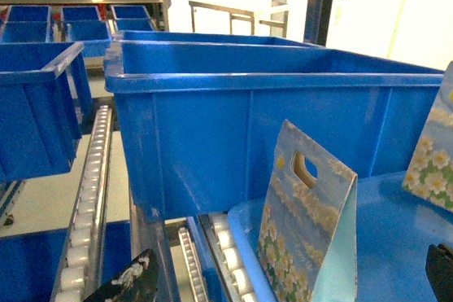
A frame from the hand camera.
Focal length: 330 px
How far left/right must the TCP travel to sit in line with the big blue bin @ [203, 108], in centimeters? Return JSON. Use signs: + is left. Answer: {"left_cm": 7.5}
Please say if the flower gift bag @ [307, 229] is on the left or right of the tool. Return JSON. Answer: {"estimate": "right"}
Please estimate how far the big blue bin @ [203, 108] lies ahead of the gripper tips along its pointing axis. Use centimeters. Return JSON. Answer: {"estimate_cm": 26.0}
